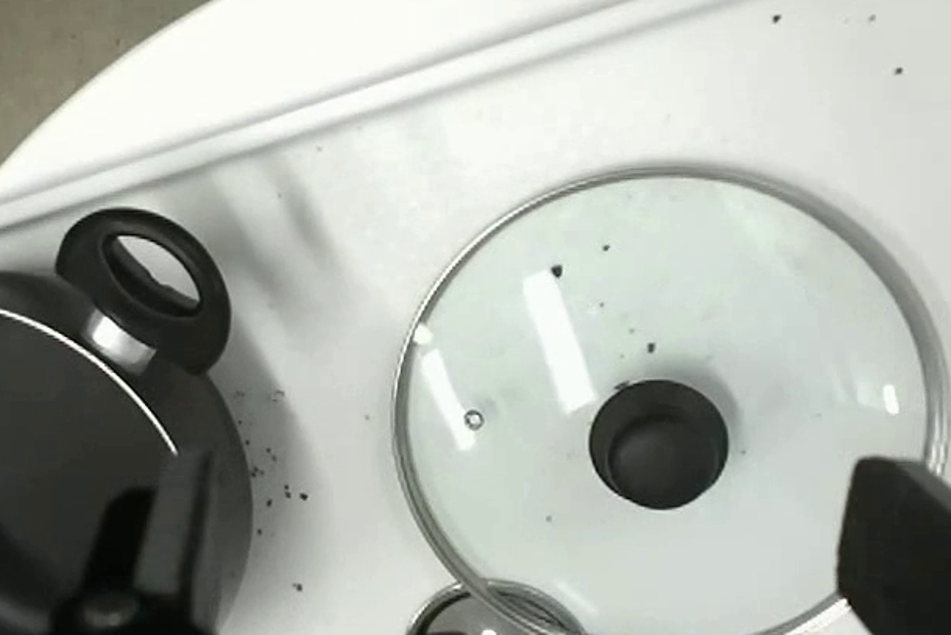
Q: Can you estimate how wide the black knob actually is, in inches? Round it. Tell me briefly.
A: 2 inches
Q: Who is nearer to the camera, the white tray or the pot? Tell me briefly.
A: the white tray
Q: Can you tell how far the black knob is from the camera, in inches? Round it. Tell me briefly.
A: That's 20 inches.
Q: So how far is the black knob at (658,443) from the white tray at (866,69), in inches? Round it. Tell me briefly.
A: Best guess: 7 inches.
